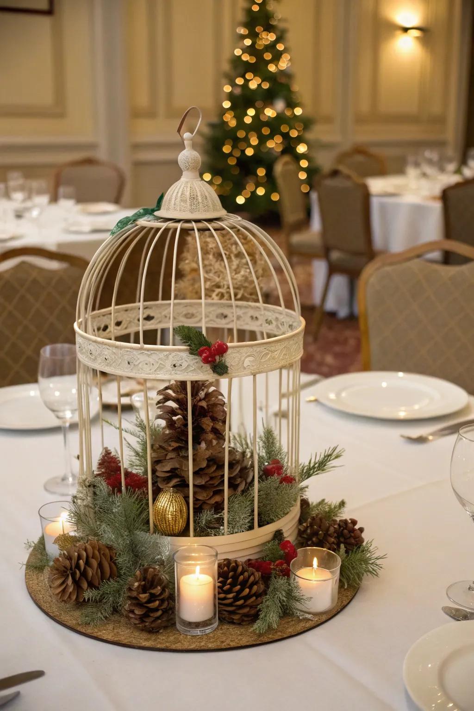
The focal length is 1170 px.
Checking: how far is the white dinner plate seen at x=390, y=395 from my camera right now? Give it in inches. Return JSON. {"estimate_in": 71.6}
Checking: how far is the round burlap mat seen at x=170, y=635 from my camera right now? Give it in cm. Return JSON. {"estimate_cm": 119.0}
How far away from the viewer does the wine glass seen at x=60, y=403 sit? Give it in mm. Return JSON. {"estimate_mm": 1501}
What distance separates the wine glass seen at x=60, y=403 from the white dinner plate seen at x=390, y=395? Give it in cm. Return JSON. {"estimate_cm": 56.3}
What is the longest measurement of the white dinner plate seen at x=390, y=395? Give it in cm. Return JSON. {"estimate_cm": 23.7}
